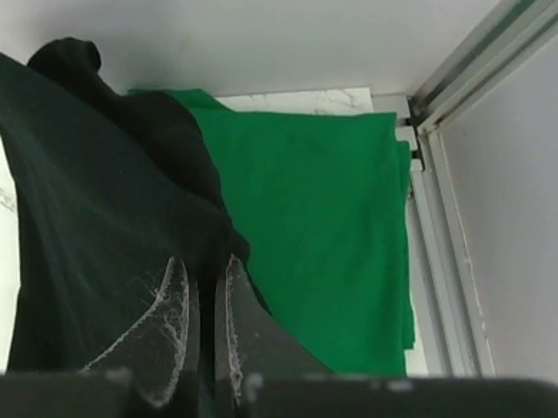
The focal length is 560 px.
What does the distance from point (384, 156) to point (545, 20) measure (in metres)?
0.139

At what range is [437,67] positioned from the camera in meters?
0.459

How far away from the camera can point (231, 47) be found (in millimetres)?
374

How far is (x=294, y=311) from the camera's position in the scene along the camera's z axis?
400mm

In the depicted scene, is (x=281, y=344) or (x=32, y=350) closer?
(x=281, y=344)

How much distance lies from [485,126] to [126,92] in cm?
27.4

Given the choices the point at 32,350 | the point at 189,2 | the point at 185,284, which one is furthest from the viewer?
the point at 32,350

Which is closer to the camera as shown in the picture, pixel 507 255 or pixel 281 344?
pixel 281 344

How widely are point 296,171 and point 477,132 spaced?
0.146 meters

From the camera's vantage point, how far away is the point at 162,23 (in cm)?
33.3

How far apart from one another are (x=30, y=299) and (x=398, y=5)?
29.7 centimetres

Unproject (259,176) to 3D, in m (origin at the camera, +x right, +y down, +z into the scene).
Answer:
(-0.015, -0.024, 0.419)

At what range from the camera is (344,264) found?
41.4 centimetres

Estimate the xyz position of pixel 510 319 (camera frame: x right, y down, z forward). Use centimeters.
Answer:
(16.8, 8.1, 43.1)

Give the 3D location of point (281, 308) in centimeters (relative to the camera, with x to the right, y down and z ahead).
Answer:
(0.1, 7.0, 39.9)

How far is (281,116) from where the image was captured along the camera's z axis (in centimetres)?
43.7

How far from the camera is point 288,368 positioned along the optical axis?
0.264 ft

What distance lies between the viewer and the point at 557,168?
1.225 feet

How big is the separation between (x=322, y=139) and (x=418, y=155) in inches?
4.25

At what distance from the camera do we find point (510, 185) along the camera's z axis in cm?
42.0

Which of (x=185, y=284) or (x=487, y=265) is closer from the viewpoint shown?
(x=185, y=284)

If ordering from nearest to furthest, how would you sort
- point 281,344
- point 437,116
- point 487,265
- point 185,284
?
point 281,344 → point 185,284 → point 487,265 → point 437,116
